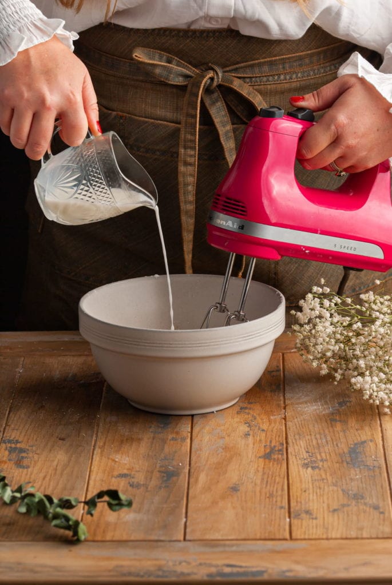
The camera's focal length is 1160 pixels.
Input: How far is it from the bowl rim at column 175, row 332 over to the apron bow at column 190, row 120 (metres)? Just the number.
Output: 0.36
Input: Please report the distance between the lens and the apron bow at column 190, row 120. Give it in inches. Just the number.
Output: 58
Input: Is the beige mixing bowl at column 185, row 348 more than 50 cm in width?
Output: No.
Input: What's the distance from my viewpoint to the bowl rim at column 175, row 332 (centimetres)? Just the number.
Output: 121
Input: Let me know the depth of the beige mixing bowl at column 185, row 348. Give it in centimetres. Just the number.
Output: 122
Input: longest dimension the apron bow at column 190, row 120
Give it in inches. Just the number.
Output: 10
